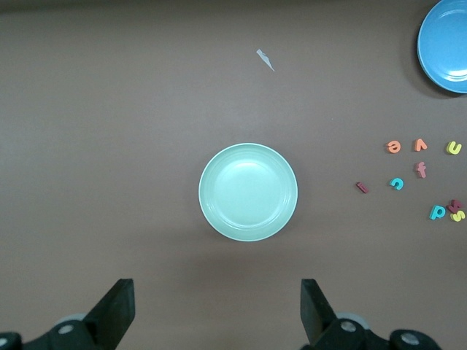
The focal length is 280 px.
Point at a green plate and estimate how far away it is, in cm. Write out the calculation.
Location: (249, 192)
Endpoints: (198, 192), (297, 192)
Size in pixels = 297 - 198 = 99 px
Real size ~ 19.7 cm
Distance = focal length * real size / size in pixels = 280 * 19.7 / 99 = 55.7 cm
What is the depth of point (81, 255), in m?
0.59
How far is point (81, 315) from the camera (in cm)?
60.1
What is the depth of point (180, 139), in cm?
58.3
